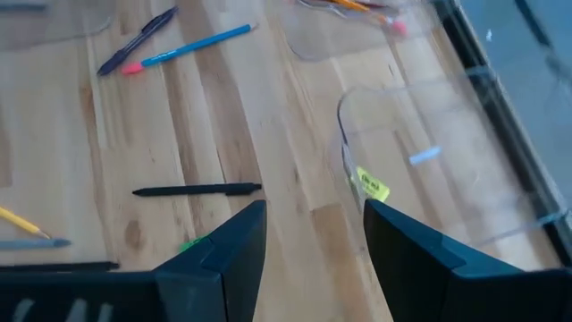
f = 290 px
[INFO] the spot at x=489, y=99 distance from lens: 0.395 m.
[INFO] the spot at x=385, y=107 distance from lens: 0.384 m.
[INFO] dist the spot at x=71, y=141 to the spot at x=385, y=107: 0.390 m.
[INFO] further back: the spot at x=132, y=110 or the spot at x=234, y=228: The spot at x=132, y=110.
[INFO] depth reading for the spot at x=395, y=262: 0.081 m.
